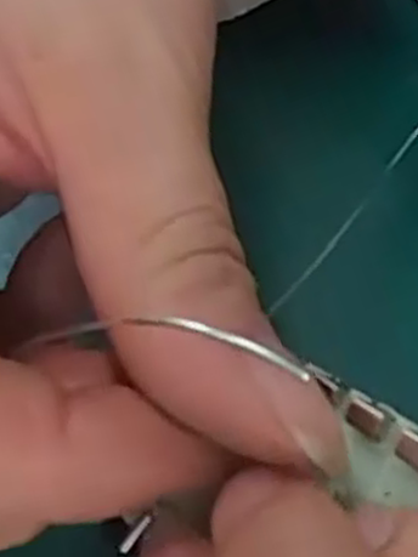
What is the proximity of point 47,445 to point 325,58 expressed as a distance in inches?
7.97

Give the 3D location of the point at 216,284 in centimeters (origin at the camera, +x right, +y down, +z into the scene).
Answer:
(0.1, 0.1, 10.8)

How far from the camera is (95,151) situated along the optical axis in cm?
11.1

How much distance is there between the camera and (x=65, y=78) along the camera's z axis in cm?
11.2

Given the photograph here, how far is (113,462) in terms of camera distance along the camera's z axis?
103mm

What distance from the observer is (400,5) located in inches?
11.07

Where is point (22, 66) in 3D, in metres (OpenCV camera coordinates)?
(-0.024, -0.027, 0.110)

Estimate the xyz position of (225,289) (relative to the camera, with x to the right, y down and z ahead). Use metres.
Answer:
(0.002, 0.001, 0.108)

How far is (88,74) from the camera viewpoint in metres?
0.113

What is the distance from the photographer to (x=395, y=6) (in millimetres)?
281

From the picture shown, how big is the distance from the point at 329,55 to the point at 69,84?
0.591 feet

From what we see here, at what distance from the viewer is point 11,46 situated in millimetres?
110

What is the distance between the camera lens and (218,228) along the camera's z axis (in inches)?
4.41

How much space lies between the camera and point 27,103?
0.111 m
